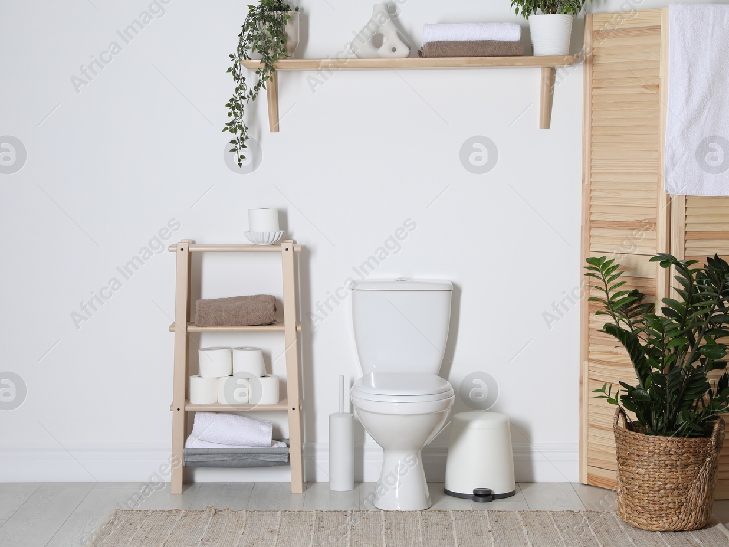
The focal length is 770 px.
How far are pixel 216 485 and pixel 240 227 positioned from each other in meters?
0.94

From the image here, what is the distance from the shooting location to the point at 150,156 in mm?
2784

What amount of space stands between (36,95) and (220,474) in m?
1.53

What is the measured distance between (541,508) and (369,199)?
123 centimetres

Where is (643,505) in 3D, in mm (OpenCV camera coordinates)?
(858, 712, 2361)

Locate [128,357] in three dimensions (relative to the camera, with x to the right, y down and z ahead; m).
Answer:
(-0.88, 0.31, 2.85)

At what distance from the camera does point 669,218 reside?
2594mm

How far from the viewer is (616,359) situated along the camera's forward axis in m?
2.69

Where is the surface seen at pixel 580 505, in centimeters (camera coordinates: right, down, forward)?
(73, 79, 260)

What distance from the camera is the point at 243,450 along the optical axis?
268 cm

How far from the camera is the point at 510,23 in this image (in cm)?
262

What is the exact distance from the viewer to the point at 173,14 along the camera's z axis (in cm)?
275

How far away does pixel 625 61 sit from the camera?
2.63m

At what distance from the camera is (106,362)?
9.34 feet

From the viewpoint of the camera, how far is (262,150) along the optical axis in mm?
2795

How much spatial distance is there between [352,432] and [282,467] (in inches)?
12.0

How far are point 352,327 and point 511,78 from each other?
1068 mm

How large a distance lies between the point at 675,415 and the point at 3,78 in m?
2.56
